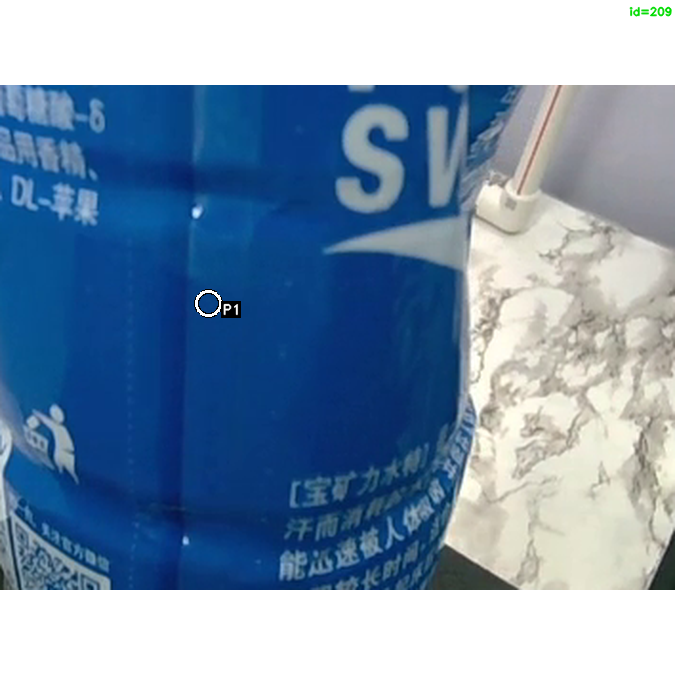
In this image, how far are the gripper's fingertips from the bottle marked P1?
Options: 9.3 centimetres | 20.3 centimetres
9.3 centimetres
